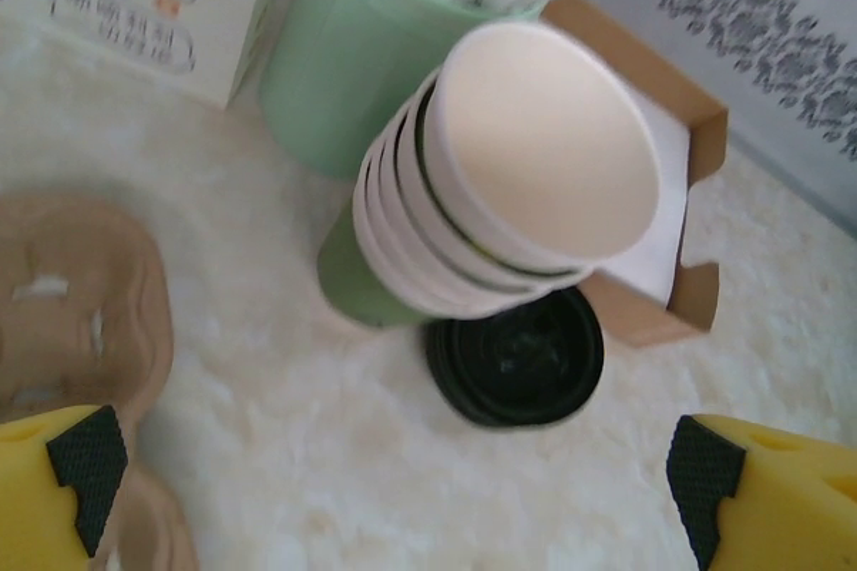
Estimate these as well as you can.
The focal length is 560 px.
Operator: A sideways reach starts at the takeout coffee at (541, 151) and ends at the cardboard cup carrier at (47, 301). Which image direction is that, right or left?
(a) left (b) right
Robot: a
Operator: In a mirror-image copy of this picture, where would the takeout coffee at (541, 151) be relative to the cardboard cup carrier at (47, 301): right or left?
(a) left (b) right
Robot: a
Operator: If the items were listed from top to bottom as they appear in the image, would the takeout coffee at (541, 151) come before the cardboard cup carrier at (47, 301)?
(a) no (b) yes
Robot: b
